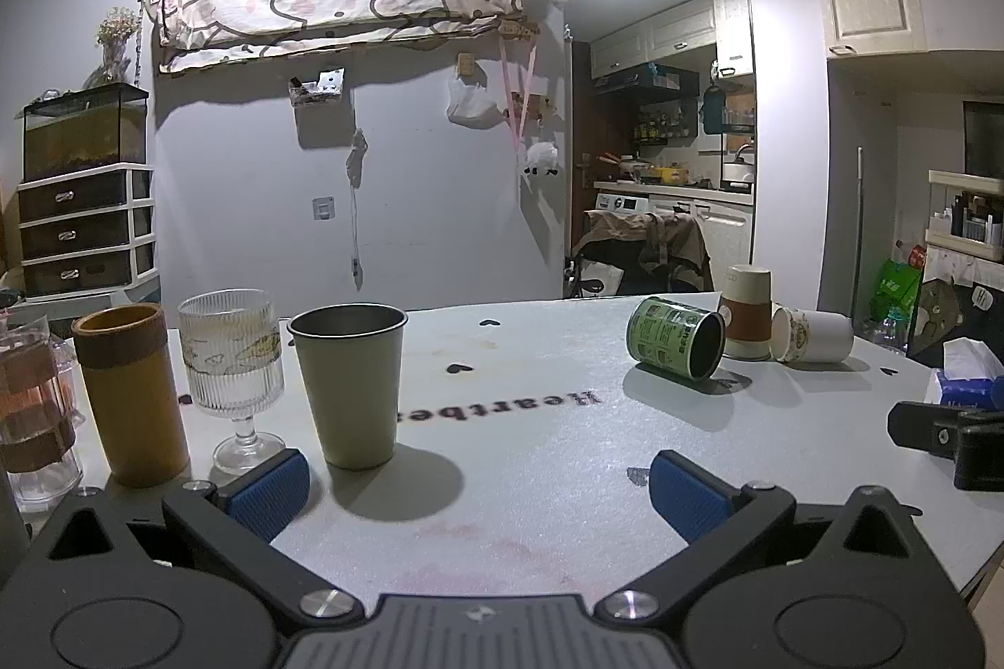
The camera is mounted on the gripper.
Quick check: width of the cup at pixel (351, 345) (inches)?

Approx. 2.6 in.

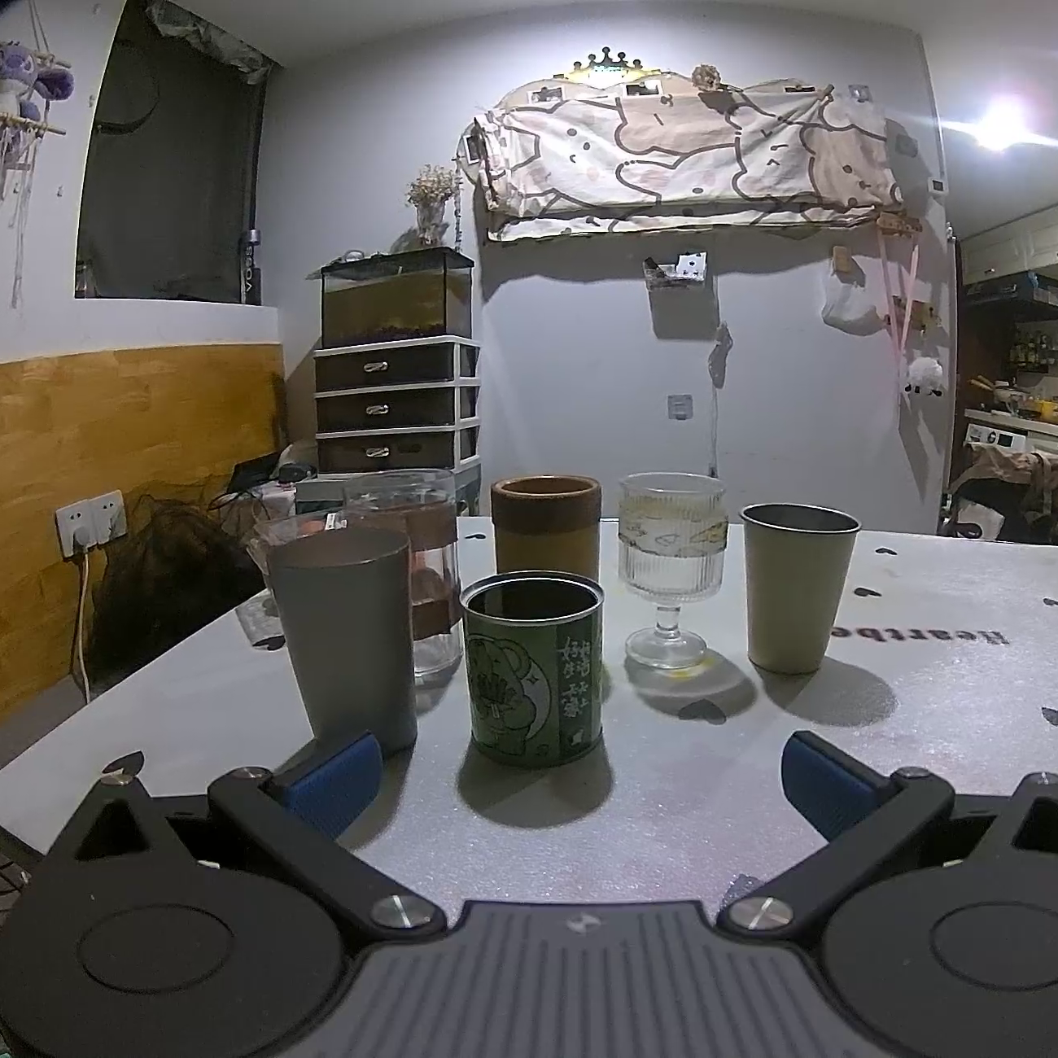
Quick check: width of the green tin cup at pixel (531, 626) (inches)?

Approx. 2.7 in.

